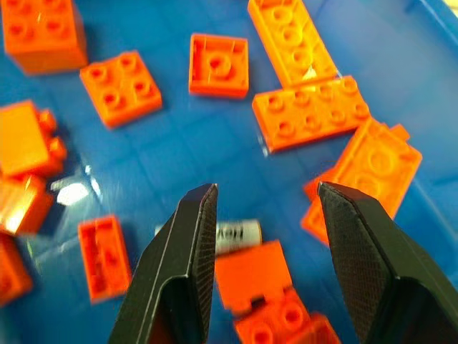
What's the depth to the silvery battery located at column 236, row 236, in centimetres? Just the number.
12.8
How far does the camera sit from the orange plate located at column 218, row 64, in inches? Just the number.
6.2
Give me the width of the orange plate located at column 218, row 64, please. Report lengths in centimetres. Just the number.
3.2
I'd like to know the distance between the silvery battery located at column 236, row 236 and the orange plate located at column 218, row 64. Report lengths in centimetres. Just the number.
9.4
